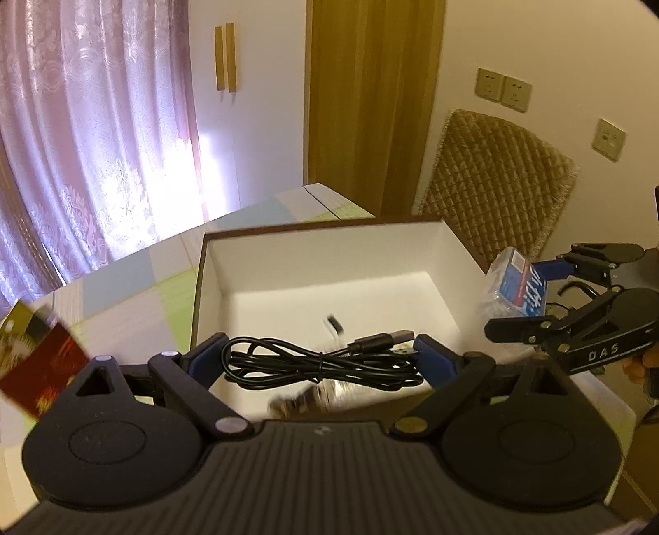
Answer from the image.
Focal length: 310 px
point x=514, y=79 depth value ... 61.2 cm
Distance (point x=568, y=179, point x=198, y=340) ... 84.6 cm
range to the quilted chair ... 74.8 cm
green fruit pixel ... no green fruit visible
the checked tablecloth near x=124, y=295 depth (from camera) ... 43.1 cm
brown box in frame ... YES
